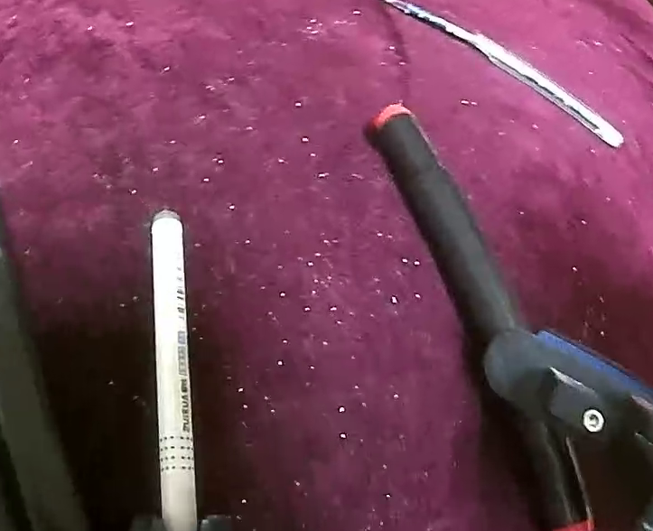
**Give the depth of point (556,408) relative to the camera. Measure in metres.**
0.124 m

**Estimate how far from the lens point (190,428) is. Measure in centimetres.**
11.8 cm

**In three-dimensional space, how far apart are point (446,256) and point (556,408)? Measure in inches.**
2.3 in

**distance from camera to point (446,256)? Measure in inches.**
6.6 in

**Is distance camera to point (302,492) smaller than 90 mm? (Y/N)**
N

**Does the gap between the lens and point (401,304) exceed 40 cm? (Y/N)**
N

